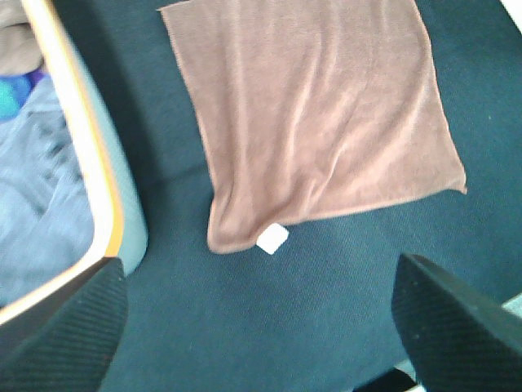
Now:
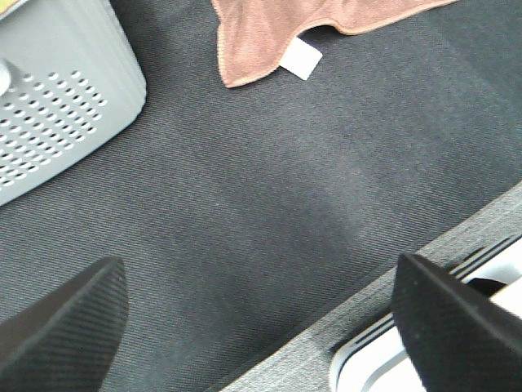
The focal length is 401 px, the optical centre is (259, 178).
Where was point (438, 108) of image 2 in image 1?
[366, 294]
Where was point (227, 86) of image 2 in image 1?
[211, 250]
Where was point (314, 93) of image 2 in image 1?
[277, 263]
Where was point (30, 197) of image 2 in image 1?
hidden
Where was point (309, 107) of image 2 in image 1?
[271, 276]
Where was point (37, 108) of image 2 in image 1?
hidden
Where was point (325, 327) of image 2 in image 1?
out of view
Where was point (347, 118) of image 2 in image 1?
[299, 290]
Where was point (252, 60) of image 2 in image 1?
[234, 230]
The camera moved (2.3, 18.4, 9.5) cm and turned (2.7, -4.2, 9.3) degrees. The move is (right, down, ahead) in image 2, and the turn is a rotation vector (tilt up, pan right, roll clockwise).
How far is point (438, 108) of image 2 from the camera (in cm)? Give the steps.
In image 1: (366, 294)
Lens distortion: small
Without the rotation = (366, 294) rotated by (-2.7, 4.2, -9.3) degrees = (420, 296)
Parallax in y = 296 − 108 = 188 px
Pixels from centre = 296 − 178 = 118 px
Depth = (focal length × move down − pixels from centre × move ahead) / parallax = (401 × 18.4 − 118 × 9.5) / 188 = (7378.4 − 1121) / 188 = 6257.4 / 188 = 33.3 cm
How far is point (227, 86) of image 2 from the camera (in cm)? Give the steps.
In image 1: (211, 250)
Lens distortion: small
Without the rotation = (211, 250) rotated by (-2.7, 4.2, -9.3) degrees = (254, 274)
Parallax in y = 274 − 86 = 188 px
Pixels from centre = 274 − 178 = 96 px
Depth = (focal length × move down − pixels from centre × move ahead) / parallax = (401 × 18.4 − 96 × 9.5) / 188 = (7378.4 − 912) / 188 = 6466.4 / 188 = 34.4 cm
